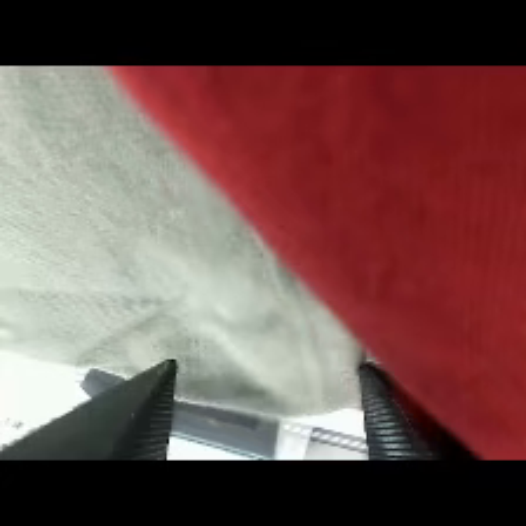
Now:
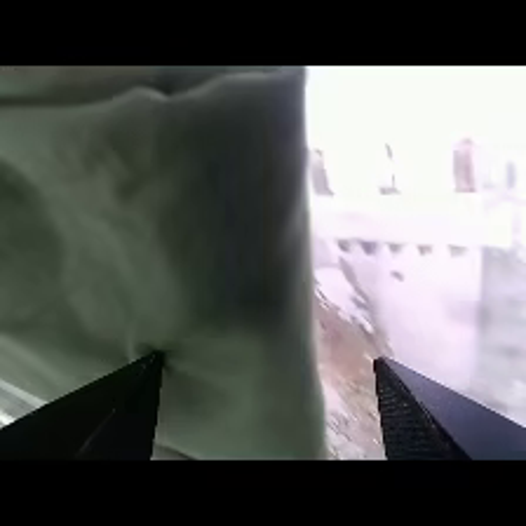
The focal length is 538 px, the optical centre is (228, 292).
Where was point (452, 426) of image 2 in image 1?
on the gripper
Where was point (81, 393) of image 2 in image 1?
on the gripper
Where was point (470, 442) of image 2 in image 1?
on the gripper
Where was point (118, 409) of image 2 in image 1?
on the gripper
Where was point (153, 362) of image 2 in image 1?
on the gripper
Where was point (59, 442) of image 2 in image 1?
on the gripper
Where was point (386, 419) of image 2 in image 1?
on the gripper
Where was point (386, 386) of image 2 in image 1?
on the gripper
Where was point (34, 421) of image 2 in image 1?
on the gripper
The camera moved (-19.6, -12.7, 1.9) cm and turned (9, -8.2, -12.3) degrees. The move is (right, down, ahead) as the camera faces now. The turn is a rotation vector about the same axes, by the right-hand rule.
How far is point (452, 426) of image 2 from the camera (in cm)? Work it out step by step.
Match in image 1: it moves with the camera, so can't triangulate
Estimated depth ≈ 11.9 cm
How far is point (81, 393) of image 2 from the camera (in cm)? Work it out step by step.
Match in image 1: it moves with the camera, so can't triangulate
Estimated depth ≈ 13.3 cm
